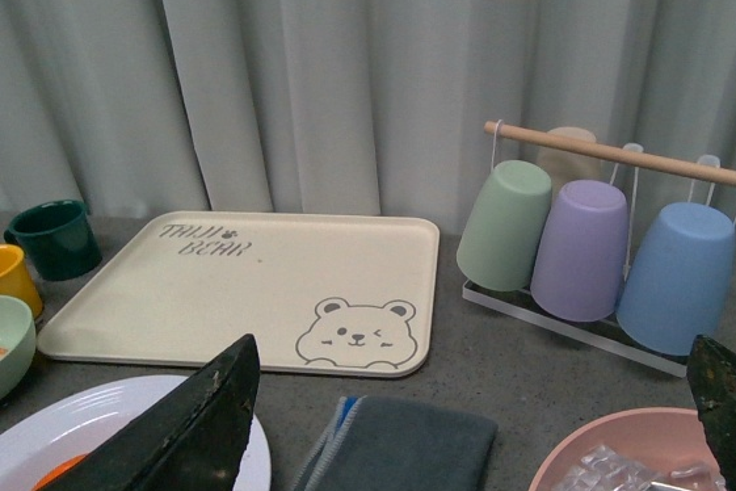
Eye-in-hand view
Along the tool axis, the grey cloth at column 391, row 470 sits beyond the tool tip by 15.6 cm.
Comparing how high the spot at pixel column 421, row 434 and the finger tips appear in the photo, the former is lower.
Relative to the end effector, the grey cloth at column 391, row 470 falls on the left.
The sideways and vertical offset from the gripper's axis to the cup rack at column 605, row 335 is 16.4 cm to the right and 25.9 cm down.
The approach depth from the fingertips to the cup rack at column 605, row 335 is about 29.8 cm.
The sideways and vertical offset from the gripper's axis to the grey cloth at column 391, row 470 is 2.9 cm to the left and 25.9 cm down.
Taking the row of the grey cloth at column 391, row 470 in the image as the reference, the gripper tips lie above it.
